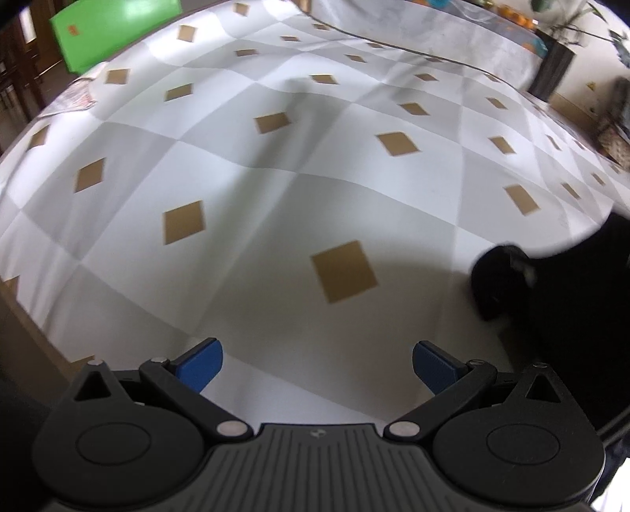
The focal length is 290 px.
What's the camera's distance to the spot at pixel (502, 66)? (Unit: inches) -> It's about 39.0 inches away.
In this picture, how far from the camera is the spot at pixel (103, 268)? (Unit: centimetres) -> 23.5 centimetres.
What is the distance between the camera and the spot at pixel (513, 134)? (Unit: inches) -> The depth is 16.7 inches.
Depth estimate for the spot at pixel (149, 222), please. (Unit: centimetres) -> Depth: 26.3 centimetres.
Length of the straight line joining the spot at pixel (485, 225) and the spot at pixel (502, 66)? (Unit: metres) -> Just about 1.477 metres.
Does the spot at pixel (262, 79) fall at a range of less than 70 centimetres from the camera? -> Yes.
